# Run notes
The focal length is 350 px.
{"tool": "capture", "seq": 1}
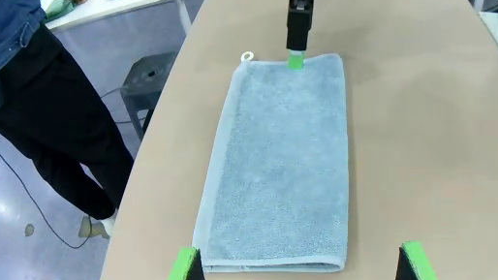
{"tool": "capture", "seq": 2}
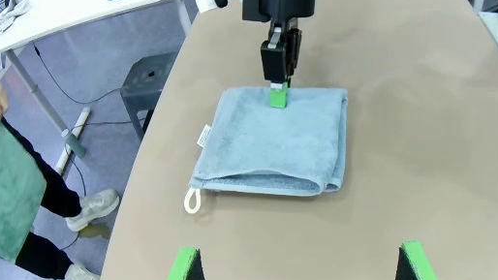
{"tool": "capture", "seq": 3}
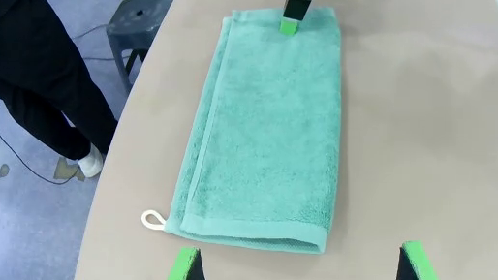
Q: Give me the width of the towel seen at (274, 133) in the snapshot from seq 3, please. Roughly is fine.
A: 7 inches
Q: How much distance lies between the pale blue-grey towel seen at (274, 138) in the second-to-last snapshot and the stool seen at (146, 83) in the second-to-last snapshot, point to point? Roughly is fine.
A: 44 inches
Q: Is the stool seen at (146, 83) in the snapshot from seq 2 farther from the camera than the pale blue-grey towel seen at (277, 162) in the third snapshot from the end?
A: Yes
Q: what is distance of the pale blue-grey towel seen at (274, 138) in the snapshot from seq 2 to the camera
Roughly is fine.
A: 18 inches
